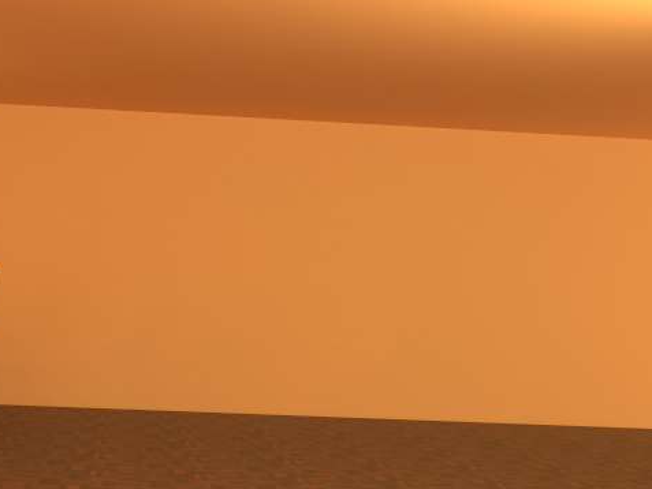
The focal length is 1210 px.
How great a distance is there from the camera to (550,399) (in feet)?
24.0

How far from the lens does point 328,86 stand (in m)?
5.68

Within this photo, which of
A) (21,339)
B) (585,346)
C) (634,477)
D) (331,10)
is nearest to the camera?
(331,10)

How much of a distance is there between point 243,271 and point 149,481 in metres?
2.40

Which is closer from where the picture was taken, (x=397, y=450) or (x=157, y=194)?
(x=397, y=450)

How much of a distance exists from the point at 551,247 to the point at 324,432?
6.14 feet

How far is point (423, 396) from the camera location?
7178 millimetres

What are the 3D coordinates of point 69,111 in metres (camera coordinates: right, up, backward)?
(-1.48, 0.77, -6.86)

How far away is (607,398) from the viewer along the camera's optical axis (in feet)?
24.1

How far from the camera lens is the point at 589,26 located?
4.09 metres

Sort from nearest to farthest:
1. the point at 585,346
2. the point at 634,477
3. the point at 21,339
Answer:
the point at 634,477
the point at 21,339
the point at 585,346

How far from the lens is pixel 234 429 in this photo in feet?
20.8

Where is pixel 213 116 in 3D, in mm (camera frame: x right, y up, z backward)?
(-651, 742, -6993)

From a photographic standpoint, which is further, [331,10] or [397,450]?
[397,450]

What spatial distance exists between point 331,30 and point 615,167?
11.6 ft

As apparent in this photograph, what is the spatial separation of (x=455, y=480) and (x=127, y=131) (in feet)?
9.52

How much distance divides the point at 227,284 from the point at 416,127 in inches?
56.9

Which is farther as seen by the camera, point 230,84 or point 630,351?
point 630,351

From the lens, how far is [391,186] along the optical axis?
716 cm

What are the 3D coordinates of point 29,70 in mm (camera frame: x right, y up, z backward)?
(-1365, 803, -5475)

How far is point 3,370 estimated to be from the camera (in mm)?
6786

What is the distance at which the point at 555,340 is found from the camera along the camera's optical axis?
7309 mm

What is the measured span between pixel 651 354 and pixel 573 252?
2.51 feet
